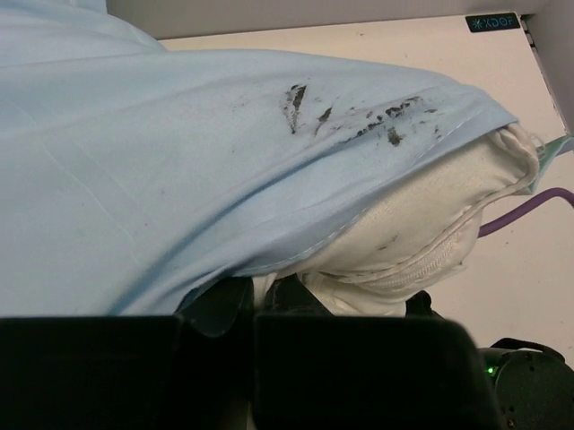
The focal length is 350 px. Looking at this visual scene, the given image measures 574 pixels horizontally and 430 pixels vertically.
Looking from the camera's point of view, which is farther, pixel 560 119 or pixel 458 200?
pixel 560 119

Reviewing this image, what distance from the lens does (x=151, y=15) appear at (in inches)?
17.91

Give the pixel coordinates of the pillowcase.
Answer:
(161, 179)

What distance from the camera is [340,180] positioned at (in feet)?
0.371

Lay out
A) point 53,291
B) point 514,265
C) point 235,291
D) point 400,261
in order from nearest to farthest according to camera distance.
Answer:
point 235,291, point 400,261, point 53,291, point 514,265

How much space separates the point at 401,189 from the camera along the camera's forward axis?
110 millimetres

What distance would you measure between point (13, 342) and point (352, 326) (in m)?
0.032

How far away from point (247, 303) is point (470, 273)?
510mm

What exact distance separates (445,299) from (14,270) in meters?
0.495

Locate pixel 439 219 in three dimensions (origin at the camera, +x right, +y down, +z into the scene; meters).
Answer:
(0.053, 0.000, 0.117)

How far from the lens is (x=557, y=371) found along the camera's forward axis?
0.199 m

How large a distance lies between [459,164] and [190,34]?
500 millimetres

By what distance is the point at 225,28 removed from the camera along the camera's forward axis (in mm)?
510

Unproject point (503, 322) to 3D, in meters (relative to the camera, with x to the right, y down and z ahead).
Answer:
(0.324, 0.152, 0.505)

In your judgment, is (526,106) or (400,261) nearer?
(400,261)

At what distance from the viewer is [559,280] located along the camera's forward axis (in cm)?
53.7

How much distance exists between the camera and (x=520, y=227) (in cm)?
54.3

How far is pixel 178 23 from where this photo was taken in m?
0.479
